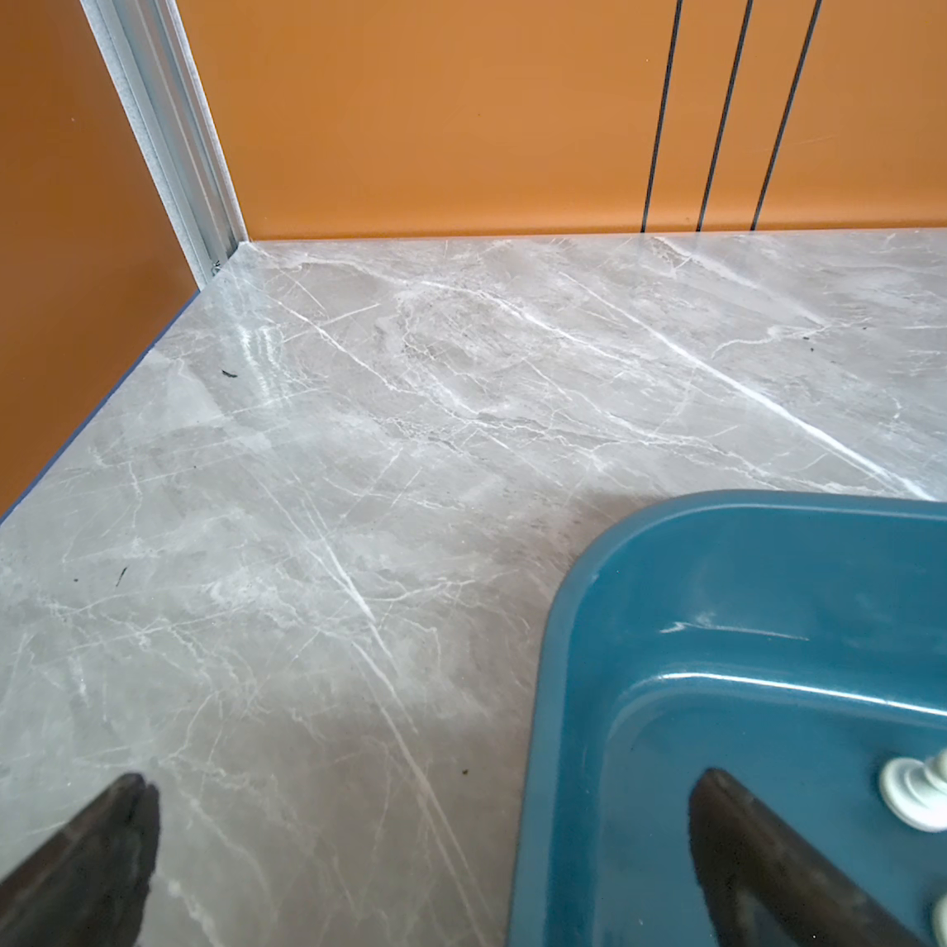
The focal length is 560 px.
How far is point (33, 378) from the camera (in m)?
0.30
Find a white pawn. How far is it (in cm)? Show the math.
Pixel: (925, 787)
Edge pixels: (927, 761), (940, 831)
Size in the image = √((940 − 927)² + (831 − 761)²) = 71 px
Actual size ≈ 1.7 cm
Depth = focal length × actual size ÷ size in the image = 560 × 1.7 ÷ 71 = 13.4 cm
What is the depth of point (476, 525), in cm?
22.4
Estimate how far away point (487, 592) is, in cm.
20.3
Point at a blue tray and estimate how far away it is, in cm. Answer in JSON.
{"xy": [787, 638], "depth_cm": 15.7}
